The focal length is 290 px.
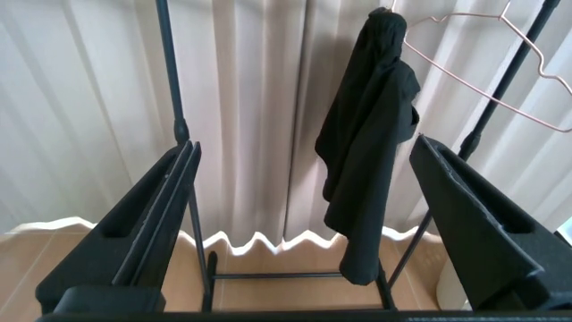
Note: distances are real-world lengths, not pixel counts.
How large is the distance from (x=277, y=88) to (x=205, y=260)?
0.775m

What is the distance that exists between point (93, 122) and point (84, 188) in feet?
1.260

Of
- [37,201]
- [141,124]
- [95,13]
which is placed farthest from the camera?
[37,201]

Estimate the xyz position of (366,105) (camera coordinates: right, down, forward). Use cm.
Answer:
(18.2, -12.3, 63.2)

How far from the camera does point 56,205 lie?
1.335 meters

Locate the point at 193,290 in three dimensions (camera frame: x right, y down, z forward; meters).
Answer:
(-0.381, 0.548, 1.228)

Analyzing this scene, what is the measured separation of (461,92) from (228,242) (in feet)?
3.823

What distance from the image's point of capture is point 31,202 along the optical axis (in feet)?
4.382

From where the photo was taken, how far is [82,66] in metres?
0.927

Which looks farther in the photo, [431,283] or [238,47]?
[431,283]

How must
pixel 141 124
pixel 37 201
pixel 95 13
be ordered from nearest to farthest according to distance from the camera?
pixel 95 13
pixel 141 124
pixel 37 201

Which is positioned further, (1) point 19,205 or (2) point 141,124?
(1) point 19,205

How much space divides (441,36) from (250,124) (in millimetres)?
636

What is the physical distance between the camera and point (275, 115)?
0.994 meters

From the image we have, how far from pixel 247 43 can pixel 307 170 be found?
52.2 centimetres

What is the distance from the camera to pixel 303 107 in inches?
38.06

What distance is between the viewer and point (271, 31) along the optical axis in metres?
0.812

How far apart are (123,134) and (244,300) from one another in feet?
2.700

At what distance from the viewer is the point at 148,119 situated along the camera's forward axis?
1029mm

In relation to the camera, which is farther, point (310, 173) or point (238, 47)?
point (310, 173)

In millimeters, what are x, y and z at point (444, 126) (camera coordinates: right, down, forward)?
(555, -120, 992)

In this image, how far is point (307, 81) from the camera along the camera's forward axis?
2.984 feet

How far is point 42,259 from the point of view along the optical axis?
1286 millimetres
